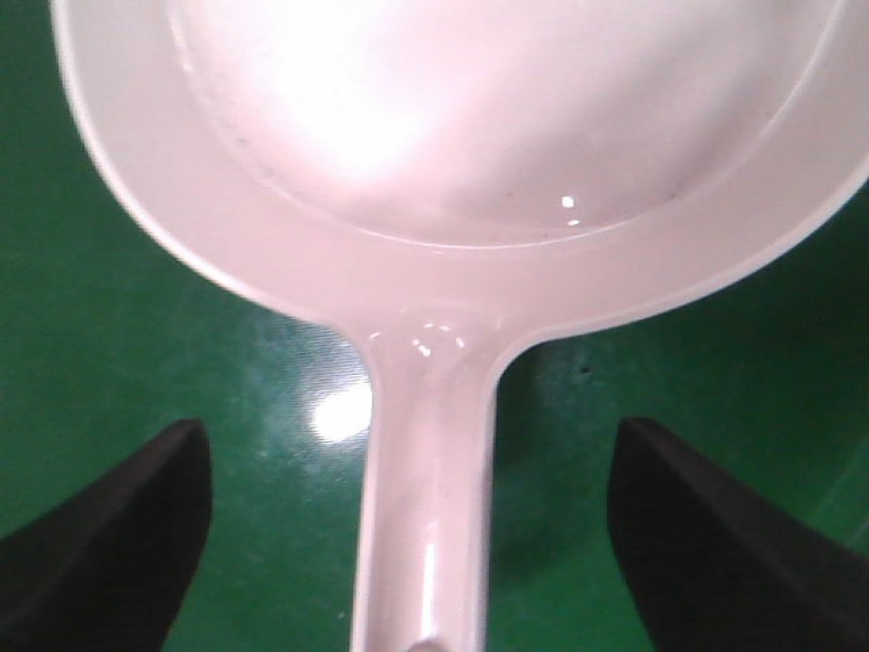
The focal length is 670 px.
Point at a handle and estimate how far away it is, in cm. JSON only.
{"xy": [427, 492], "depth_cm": 15.2}
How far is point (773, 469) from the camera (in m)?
0.206
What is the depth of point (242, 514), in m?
0.251
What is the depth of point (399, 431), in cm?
15.3
